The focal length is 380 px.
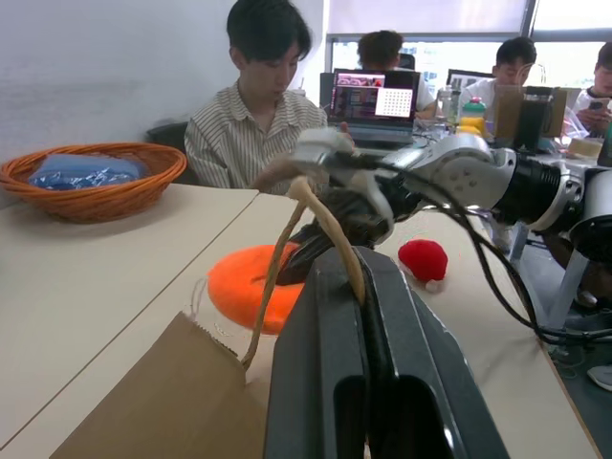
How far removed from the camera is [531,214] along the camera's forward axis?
0.325 meters

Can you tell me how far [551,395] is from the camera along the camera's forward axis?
0.321 meters

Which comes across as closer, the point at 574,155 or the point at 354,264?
the point at 354,264

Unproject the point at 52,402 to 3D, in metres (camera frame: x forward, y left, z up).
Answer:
(0.305, 0.211, -0.142)

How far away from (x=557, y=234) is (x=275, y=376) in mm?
350

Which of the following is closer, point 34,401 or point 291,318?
point 291,318

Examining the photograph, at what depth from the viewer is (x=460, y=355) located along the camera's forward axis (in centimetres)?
6.2

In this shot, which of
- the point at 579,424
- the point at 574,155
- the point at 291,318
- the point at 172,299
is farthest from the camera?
the point at 574,155

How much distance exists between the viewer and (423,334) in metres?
0.063

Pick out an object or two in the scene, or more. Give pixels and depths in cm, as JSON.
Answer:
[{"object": "striped shirt", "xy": [254, 125], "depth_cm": 95.6}]

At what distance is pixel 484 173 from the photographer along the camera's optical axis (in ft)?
1.038

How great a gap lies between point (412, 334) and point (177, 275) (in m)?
0.462

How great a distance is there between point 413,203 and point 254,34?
695 millimetres

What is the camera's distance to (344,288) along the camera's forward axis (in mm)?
72

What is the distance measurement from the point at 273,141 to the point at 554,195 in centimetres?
76.2

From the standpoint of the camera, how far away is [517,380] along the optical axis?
1.108ft

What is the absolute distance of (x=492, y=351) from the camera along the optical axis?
1.210 feet

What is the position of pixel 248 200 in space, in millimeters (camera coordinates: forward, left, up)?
(802, 127, 64)
